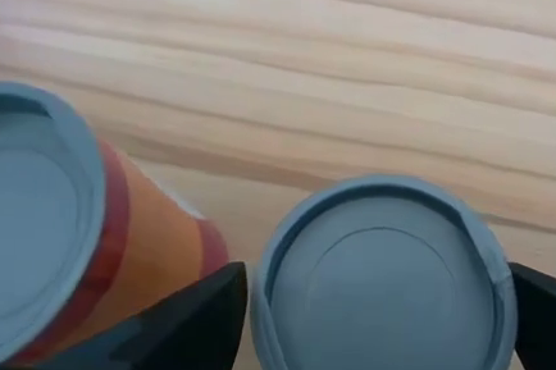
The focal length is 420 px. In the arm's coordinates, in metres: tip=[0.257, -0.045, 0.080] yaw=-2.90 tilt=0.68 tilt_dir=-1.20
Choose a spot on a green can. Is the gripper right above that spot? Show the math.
Green can: pixel (379, 298)
Going straight down, the gripper lands at: (378, 276)
Gap right in the image ≈ 0.001 m
Gap up in the image ≈ -0.006 m
Image right, in the arm's axes = (cos(yaw), sin(yaw)) = (cos(-2.90), sin(-2.90)) = (-0.971, -0.239)
Image up, in the arm's axes = (-sin(yaw), cos(yaw)) = (0.239, -0.971)
Move = gap right × image right + gap up × image up = 0.001 × (-0.971, -0.239) + (-0.006) × (0.239, -0.971) = (-0.002, 0.006) m
Goal = tip + move = (0.257, -0.045) + (-0.002, 0.006) = (0.255, -0.039) m
Length of the move = √((-0.002)² + 0.006²) = 0.006 m
Lined up (within 0.02 m)? 0.006 < 0.02, so yes
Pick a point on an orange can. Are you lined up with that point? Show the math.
Orange can: pixel (21, 250)
Going straight down, the gripper lands at: (378, 276)
Gap right in the image ≈ -0.079 m
Gap up in the image ≈ 0.003 m
Image right, in the arm's axes = (cos(yaw), sin(yaw)) = (cos(-2.90), sin(-2.90)) = (-0.971, -0.239)
Image up, in the arm's axes = (-sin(yaw), cos(yaw)) = (0.239, -0.971)
Move = gap right × image right + gap up × image up = -0.079 × (-0.971, -0.239) + 0.003 × (0.239, -0.971) = (0.077, 0.016) m
Goal = tip + move = (0.257, -0.045) + (0.077, 0.016) = (0.334, -0.029) m
Length of the move = √(0.077² + 0.016²) = 0.079 m
Lined up (within 0.02 m)? 0.079 ≥ 0.02, so no
